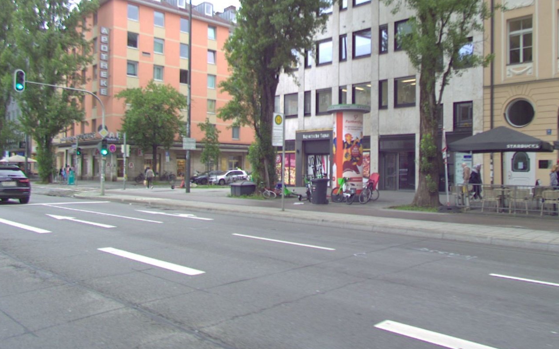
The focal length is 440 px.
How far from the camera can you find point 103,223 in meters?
12.6

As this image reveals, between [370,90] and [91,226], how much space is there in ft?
63.8

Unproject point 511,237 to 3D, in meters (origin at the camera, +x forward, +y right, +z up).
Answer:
(9.05, 4.89, -1.28)

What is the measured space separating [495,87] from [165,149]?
1253 inches

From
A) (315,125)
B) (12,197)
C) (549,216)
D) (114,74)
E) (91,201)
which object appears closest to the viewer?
(549,216)

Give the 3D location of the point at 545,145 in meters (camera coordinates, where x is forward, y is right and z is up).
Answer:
(13.44, 8.42, 0.89)

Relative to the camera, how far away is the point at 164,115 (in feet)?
130

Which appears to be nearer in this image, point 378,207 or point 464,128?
point 378,207

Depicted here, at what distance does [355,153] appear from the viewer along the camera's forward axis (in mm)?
19132

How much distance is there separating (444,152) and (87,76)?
149 feet

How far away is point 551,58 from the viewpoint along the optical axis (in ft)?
65.0

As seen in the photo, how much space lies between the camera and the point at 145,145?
140ft

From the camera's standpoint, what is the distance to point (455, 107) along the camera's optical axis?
23230 mm

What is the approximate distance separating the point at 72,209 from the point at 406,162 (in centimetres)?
2046

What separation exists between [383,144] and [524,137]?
13316 millimetres

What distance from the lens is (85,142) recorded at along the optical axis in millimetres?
45979

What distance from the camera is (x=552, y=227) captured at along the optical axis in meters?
10.5

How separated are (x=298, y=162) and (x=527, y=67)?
15.6m

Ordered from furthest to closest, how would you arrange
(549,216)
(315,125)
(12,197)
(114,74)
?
1. (114,74)
2. (315,125)
3. (12,197)
4. (549,216)

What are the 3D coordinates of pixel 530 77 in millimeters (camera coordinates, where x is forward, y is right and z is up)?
(20467, 12128, 4551)

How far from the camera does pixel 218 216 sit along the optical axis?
48.6 ft

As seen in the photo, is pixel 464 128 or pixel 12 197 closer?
pixel 12 197
